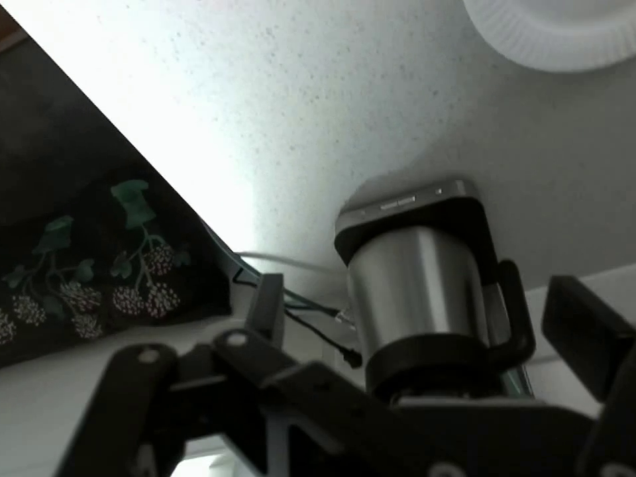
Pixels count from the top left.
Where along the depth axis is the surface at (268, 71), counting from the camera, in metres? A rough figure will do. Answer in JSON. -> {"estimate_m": 0.44}
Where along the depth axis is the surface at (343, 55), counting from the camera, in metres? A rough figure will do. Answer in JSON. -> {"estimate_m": 0.43}
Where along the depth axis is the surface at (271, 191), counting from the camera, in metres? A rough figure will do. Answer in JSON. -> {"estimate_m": 0.55}
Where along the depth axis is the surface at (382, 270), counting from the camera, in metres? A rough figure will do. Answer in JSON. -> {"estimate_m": 0.52}
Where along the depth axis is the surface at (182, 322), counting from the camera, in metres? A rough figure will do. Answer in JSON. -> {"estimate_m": 0.99}
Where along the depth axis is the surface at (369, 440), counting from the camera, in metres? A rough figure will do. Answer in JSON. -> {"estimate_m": 0.08}
